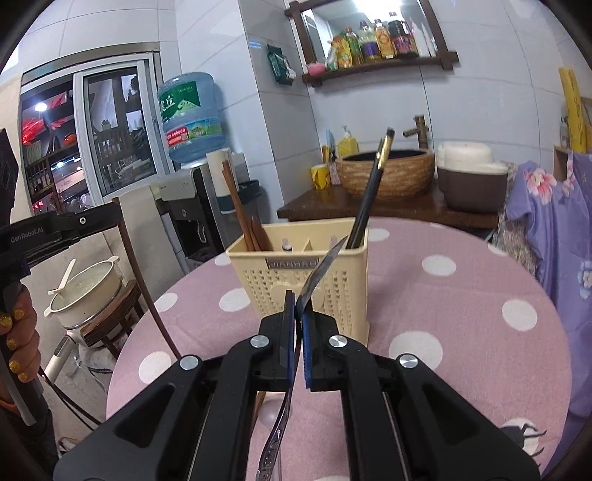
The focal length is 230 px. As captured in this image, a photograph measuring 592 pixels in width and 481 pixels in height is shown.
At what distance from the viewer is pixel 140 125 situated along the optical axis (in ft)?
2.783

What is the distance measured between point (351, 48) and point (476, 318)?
1.097 m

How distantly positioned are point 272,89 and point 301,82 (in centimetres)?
27.1

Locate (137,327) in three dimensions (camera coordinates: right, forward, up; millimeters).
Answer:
(-338, 368, -187)

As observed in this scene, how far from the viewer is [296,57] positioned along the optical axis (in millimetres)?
919

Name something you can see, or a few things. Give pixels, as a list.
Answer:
- metal spoon (322, 270)
- cream perforated utensil holder (303, 278)

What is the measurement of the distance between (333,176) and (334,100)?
41.3 cm

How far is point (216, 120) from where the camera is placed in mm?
821

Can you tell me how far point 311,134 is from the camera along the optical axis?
1.083 metres

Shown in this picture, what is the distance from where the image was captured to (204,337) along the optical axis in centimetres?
32.9

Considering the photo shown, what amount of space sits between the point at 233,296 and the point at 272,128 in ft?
2.313

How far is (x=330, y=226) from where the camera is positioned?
0.838 feet

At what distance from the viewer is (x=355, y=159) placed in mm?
908

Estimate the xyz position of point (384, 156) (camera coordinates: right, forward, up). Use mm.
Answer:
(88, 204, 83)

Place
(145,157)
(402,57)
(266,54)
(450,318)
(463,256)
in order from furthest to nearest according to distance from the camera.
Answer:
(145,157)
(266,54)
(402,57)
(463,256)
(450,318)

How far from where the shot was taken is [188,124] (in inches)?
29.02

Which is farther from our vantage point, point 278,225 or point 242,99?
point 242,99

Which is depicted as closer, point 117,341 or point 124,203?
point 117,341
